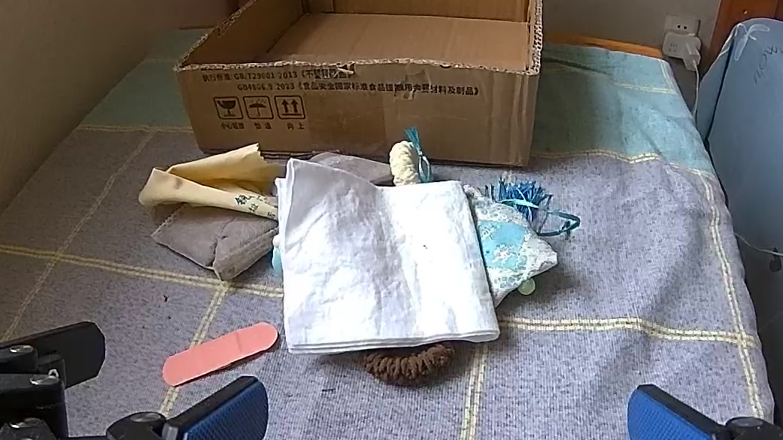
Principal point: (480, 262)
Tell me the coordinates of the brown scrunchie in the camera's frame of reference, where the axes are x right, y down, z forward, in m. (-0.025, 0.051, 0.260)
